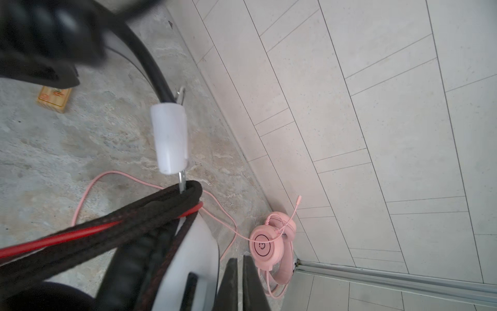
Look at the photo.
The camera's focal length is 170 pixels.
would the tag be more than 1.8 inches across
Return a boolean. False
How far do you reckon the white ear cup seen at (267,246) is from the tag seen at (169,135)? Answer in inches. The distance is about 17.6 inches.
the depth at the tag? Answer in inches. I'd estimate 3.9 inches.
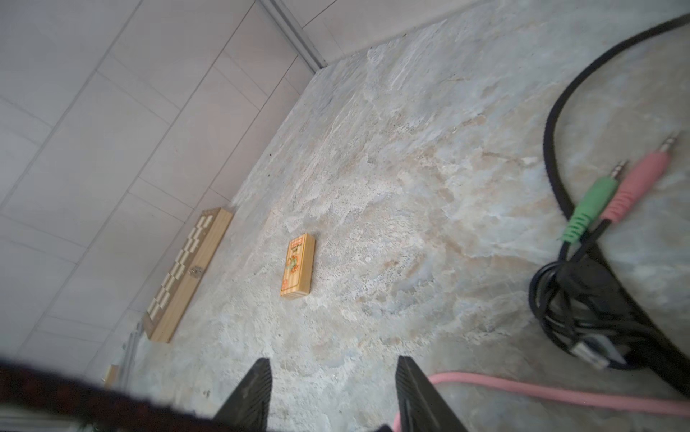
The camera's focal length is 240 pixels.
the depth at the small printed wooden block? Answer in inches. I'd estimate 9.4 inches.
